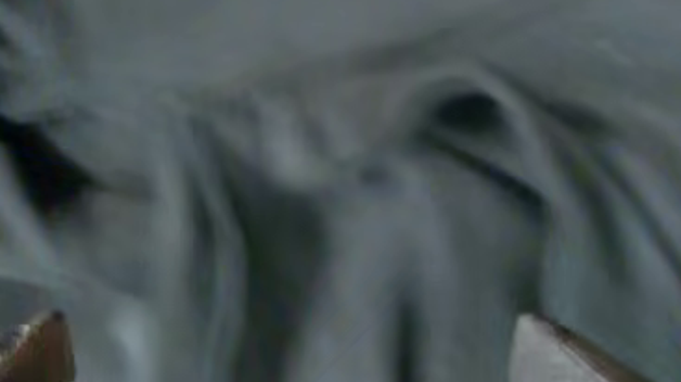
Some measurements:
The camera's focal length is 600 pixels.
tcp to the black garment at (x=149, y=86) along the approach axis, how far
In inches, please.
Around 4.8in forward.
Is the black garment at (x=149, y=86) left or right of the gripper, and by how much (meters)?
0.055m to the left or so.
